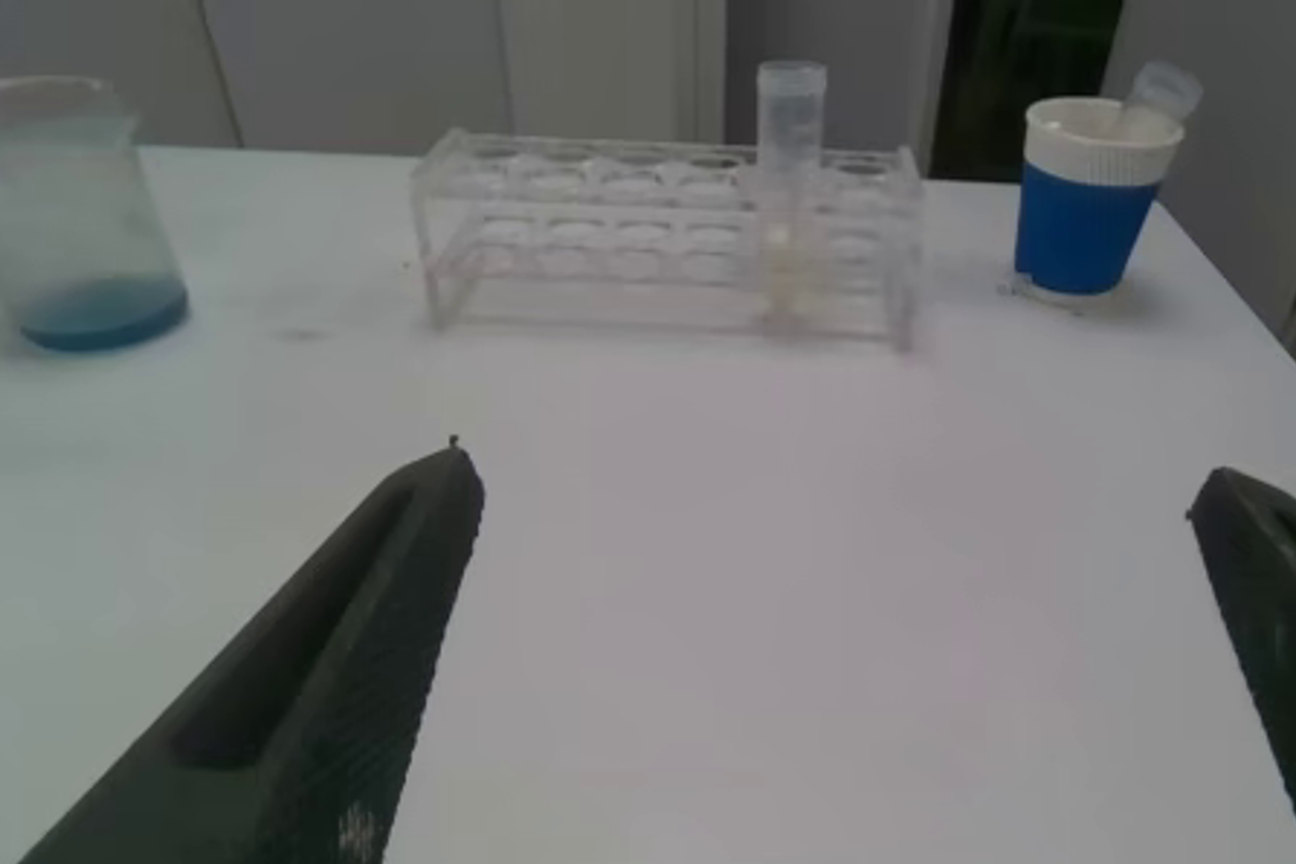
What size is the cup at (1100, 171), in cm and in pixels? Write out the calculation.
Physical span ≈ 10.2 cm
Opposite edges: (1090, 293), (1106, 100)
Apparent span = √((1106 - 1090)² + (293 - 100)²) = 194 px
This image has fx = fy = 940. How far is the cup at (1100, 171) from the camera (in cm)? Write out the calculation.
Depth = focal length × physical span / apparent span = 940 × 10.2 / 194 = 49.4 cm
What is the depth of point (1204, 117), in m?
1.42
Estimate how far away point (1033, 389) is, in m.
0.44
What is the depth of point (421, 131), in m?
1.34
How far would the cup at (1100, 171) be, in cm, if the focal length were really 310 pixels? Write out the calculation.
Depth = focal length × physical span / apparent span = 310 × 10.2 / 194 = 16.3 cm
